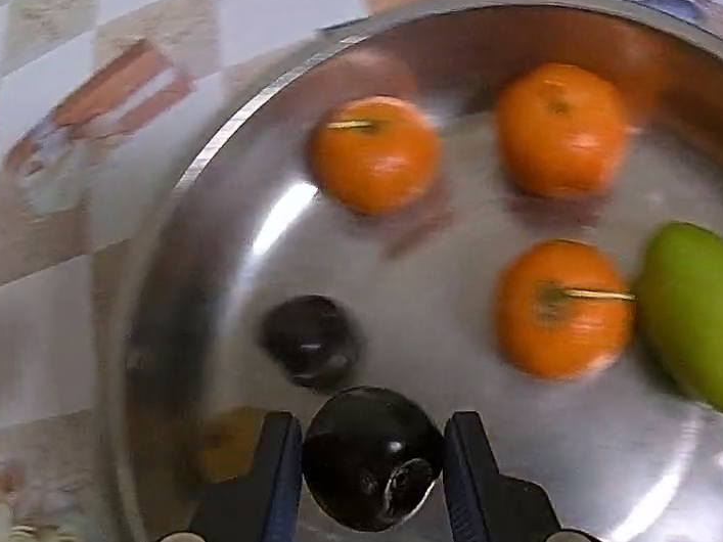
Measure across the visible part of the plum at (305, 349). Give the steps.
Physical size ≈ 2.6 cm
Opposite edges: (280, 371), (349, 312)
Size in the image = sqrt((349 - 280)^2 + (371 - 312)^2) = 91 px
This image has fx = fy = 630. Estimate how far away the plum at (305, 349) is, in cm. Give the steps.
Depth = focal length * physical size / size in the image = 630 * 2.6 / 91 = 18.0 cm
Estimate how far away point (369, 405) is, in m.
0.120
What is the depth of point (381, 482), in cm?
11.4
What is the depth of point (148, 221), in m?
0.188
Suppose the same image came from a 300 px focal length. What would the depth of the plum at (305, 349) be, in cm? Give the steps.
Depth = focal length * physical size / size in the image = 300 * 2.6 / 91 = 8.6 cm
